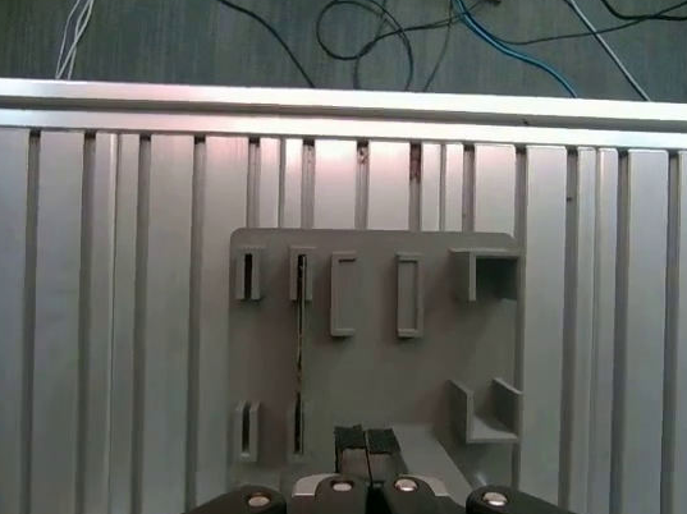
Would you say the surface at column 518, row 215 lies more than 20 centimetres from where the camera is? Yes
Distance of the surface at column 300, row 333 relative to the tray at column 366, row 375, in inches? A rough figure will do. 2
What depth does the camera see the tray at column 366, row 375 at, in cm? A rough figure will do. 37
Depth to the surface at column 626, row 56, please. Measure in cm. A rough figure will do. 127
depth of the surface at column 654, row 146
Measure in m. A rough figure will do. 0.39
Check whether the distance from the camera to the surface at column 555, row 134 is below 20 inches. Yes
